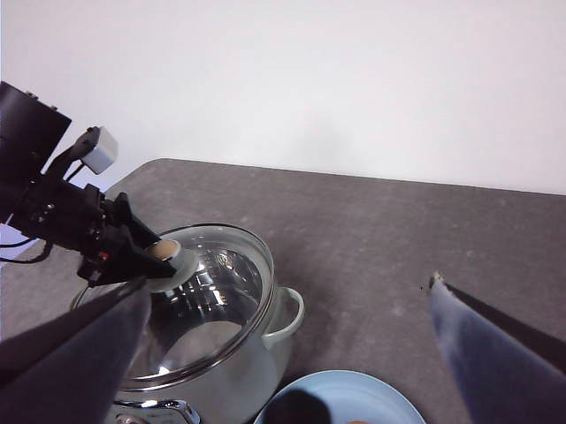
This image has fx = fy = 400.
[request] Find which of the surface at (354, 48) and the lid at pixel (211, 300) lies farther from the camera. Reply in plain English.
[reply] The surface at (354, 48) lies farther out.
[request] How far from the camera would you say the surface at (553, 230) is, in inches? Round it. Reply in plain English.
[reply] Depth: 25 inches.
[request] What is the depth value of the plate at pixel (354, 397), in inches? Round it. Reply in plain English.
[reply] 18 inches.
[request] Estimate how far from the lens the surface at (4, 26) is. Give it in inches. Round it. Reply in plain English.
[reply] Approximately 41 inches.
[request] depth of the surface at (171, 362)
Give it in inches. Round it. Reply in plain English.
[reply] That's 21 inches.
